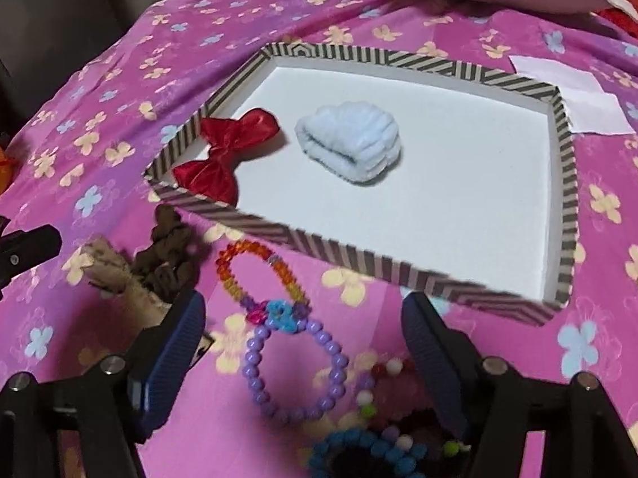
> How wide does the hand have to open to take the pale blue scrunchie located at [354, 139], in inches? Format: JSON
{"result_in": 3.1}
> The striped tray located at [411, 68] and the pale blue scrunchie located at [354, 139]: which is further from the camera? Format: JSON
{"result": "striped tray"}
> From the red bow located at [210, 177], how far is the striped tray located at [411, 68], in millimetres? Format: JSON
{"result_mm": 228}
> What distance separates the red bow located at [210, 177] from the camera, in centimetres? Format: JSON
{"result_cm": 28.3}
